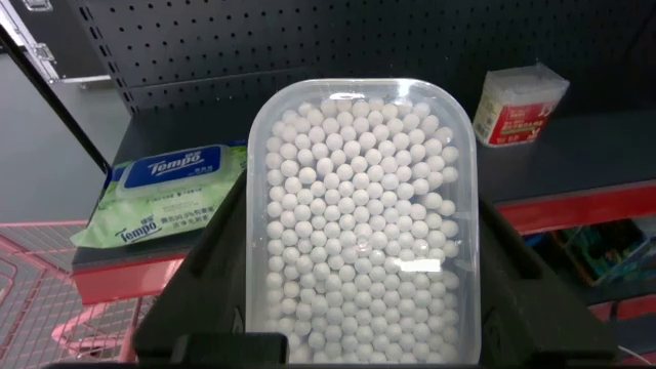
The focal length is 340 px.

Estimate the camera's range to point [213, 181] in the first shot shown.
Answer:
approximately 33 cm
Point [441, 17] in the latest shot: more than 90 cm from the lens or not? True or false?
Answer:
false
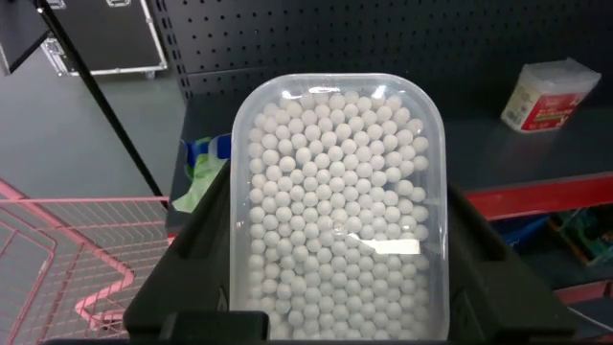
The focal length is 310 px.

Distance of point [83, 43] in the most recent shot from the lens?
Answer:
approximately 202 cm
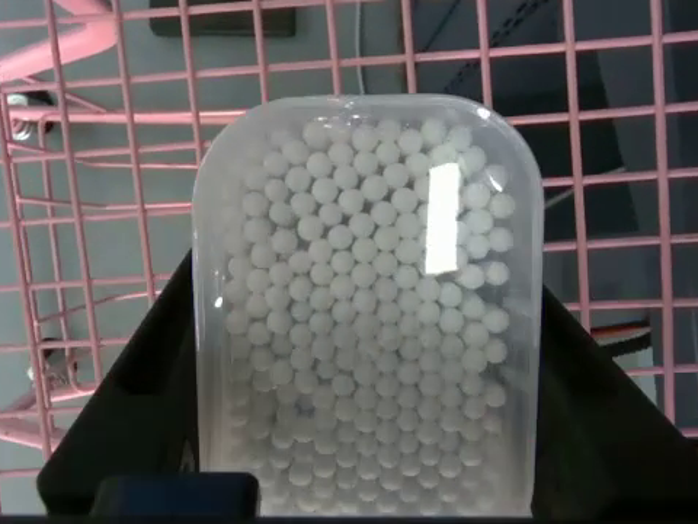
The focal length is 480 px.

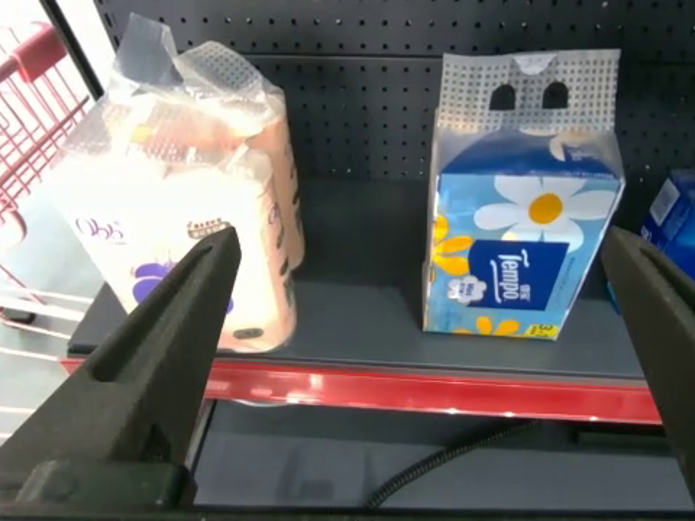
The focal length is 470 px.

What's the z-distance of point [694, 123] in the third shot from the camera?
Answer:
approximately 26 cm
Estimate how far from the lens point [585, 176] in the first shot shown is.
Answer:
approximately 42 cm
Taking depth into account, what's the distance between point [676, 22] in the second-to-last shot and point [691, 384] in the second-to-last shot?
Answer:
approximately 19 cm
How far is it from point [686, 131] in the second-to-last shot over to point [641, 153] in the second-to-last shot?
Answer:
approximately 2 cm
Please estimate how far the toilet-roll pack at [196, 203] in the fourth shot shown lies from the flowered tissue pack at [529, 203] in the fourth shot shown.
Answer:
approximately 24 cm
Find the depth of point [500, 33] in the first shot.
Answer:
approximately 56 cm
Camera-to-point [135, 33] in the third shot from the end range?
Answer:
approximately 204 cm
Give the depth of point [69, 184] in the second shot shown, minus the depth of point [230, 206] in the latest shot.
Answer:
126 cm
